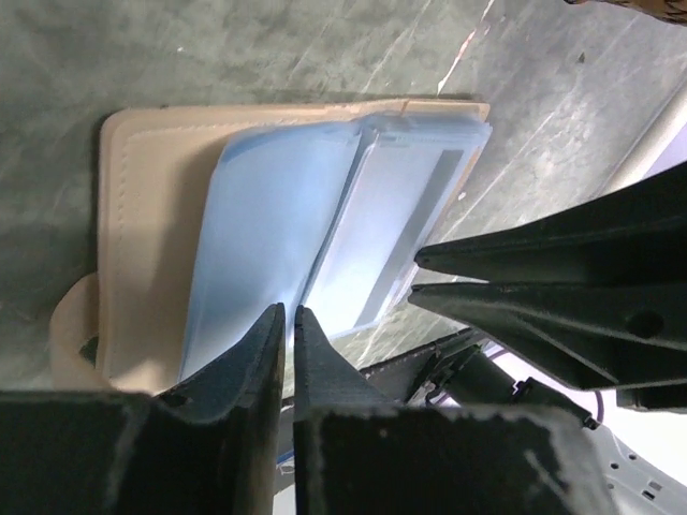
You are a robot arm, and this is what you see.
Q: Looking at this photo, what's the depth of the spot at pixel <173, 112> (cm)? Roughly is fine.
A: Maybe 10 centimeters.
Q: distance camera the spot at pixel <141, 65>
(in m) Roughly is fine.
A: I'd say 0.09 meters.
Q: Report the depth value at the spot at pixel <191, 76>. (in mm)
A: Close to 96 millimeters.
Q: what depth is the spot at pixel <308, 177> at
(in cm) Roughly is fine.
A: The depth is 13 centimeters.
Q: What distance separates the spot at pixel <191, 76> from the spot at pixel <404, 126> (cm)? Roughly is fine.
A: 7 centimeters
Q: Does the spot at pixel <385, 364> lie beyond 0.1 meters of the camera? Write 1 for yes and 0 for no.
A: 1
